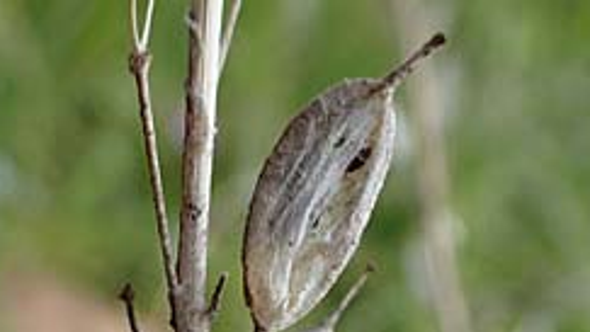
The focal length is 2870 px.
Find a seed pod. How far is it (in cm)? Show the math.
Position in the image: (319, 195)
Endpoints: (258, 323), (438, 35)
Apparent size = √((438 - 258)² + (323 - 35)²) = 340 px
Actual size ≈ 1.2 cm
Distance = focal length × actual size / apparent size = 2870 × 1.2 / 340 = 10.1 cm
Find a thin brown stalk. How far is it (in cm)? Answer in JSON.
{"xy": [151, 151], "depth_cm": 9.5}
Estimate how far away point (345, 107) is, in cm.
9.6
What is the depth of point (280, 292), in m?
0.099
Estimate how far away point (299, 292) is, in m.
0.099
